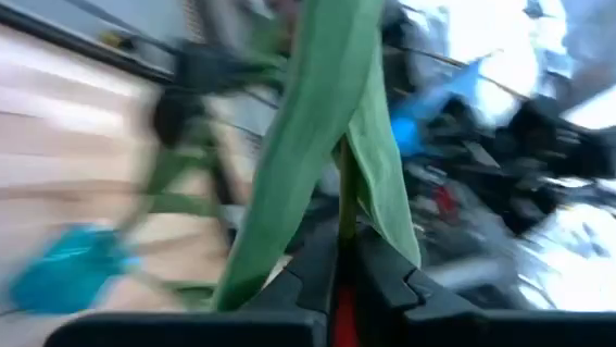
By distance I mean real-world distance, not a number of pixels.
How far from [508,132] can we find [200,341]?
17.58 inches

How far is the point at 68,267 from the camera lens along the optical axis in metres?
0.330

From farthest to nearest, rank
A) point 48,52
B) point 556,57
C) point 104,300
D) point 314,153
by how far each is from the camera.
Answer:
point 556,57
point 48,52
point 104,300
point 314,153

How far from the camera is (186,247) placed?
0.620 metres

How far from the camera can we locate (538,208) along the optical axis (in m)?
0.364

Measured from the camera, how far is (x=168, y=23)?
101.52 inches

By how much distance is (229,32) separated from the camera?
3.635 meters

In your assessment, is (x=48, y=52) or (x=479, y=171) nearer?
(x=479, y=171)

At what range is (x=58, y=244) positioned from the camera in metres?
0.338

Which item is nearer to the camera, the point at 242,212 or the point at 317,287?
the point at 317,287

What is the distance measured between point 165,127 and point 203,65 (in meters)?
0.070

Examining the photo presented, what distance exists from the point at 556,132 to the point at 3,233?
60.1 cm

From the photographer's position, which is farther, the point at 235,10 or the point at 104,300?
the point at 235,10

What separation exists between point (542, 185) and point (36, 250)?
56.4cm

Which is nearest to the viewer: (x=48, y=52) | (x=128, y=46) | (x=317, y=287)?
(x=317, y=287)

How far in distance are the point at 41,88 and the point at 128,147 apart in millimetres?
144

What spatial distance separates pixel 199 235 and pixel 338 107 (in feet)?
2.055

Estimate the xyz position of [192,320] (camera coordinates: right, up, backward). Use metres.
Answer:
(-0.012, -0.015, -0.035)

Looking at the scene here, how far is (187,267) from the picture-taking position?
1.975 feet

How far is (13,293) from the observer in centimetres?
35.1

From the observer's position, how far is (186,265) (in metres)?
0.603

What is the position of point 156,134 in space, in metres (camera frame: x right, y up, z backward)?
(-0.092, 0.024, -0.213)

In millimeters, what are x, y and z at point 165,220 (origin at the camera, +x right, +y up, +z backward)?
(-244, -80, -598)
